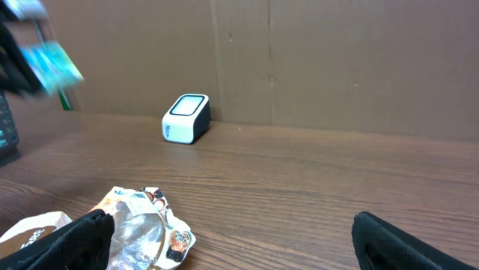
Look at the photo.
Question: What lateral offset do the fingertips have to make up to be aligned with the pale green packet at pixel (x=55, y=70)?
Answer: left by 25 centimetres

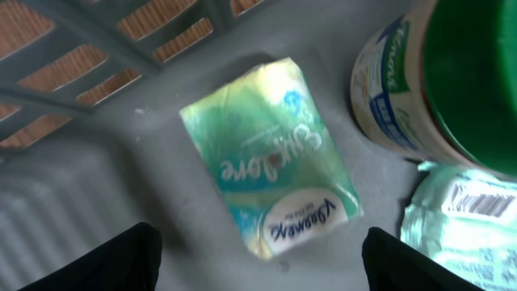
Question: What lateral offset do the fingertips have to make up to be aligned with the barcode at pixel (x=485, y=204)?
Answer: right by 10 centimetres

